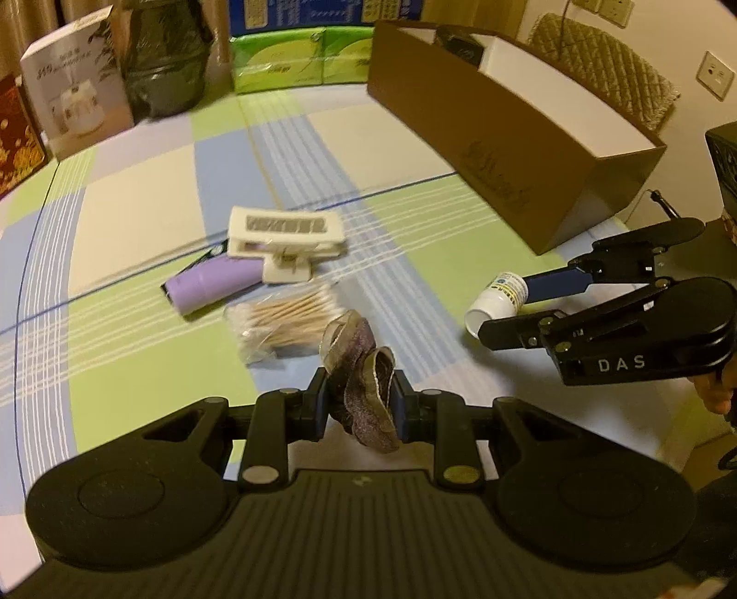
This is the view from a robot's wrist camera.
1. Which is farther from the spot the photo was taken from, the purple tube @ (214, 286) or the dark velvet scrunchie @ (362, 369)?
The purple tube.
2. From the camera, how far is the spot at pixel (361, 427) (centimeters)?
About 13.3 cm.
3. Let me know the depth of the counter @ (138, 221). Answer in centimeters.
About 26.4 cm.
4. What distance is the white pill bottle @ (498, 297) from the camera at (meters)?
About 0.193 m.
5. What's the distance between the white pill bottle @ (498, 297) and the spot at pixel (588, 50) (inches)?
About 32.3 in.
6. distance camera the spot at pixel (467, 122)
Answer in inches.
About 11.7 in.
